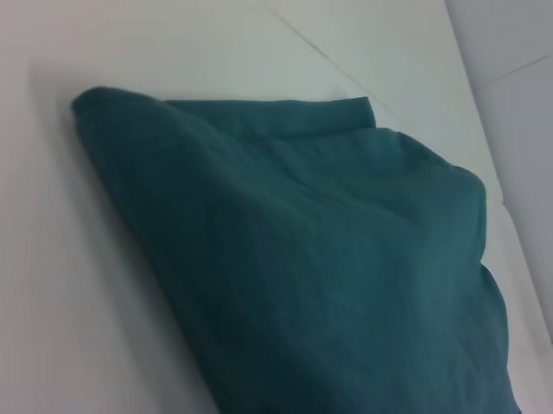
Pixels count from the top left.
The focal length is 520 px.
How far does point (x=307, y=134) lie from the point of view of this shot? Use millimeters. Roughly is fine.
293 millimetres.

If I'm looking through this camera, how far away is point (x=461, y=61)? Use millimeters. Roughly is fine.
809 millimetres.

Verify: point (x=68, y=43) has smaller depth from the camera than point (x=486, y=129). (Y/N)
Y.

